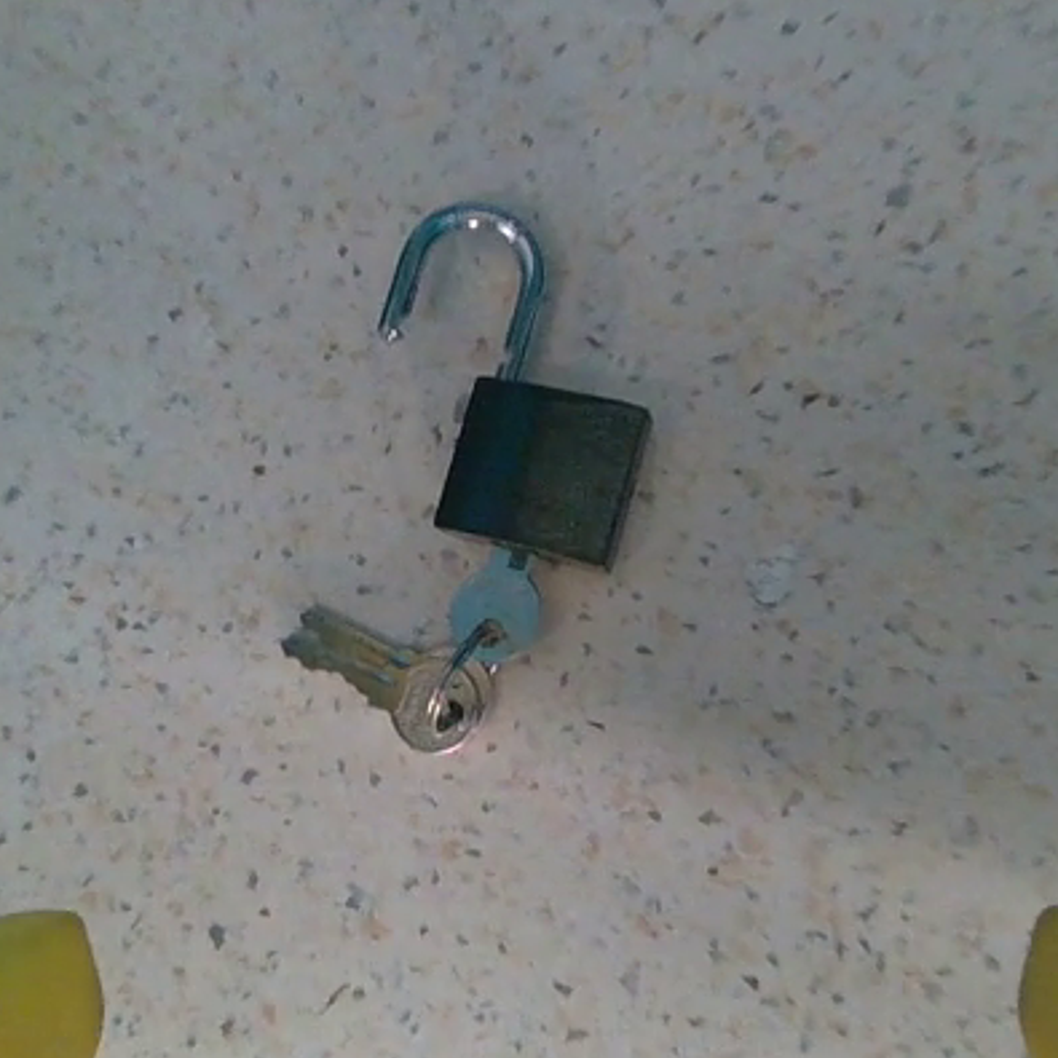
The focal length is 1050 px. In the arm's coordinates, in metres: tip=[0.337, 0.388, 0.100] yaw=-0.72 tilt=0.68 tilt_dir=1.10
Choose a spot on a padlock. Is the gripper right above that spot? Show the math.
Padlock: at (542, 478)
Spot straight below the gripper: (656, 881)
Gap right in the image ≈ -0.016 m
Gap up in the image ≈ 0.066 m
Image right, in the arm's axes = (cos(yaw), sin(yaw)) = (cos(-0.72), sin(-0.72)) = (0.752, -0.659)
Image up, in the arm's axes = (-sin(yaw), cos(yaw)) = (0.659, 0.752)
Move = gap right × image right + gap up × image up = -0.016 × (0.752, -0.659) + 0.066 × (0.659, 0.752) = (0.031, 0.060) m
Goal = tip + move = (0.337, 0.388) + (0.031, 0.060) = (0.368, 0.448) m
Distance to move = √(0.031² + 0.060²) = 0.068 m
Lined up (within 0.02 m)? 0.068 ≥ 0.02, so no
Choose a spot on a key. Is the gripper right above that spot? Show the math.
Key: at (397, 673)
Spot straight below the gripper: (656, 881)
Gap right in the image ≈ -0.044 m
Gap up in the image ≈ 0.036 m
Image right, in the arm's axes = (cos(yaw), sin(yaw)) = (cos(-0.72), sin(-0.72)) = (0.752, -0.659)
Image up, in the arm's axes = (-sin(yaw), cos(yaw)) = (0.659, 0.752)
Move = gap right × image right + gap up × image up = -0.044 × (0.752, -0.659) + 0.036 × (0.659, 0.752) = (-0.009, 0.056) m
Goal = tip + move = (0.337, 0.388) + (-0.009, 0.056) = (0.328, 0.444) m
Distance to move = √((-0.009)² + 0.056²) = 0.057 m
Lined up (within 0.02 m)? 0.057 ≥ 0.02, so no
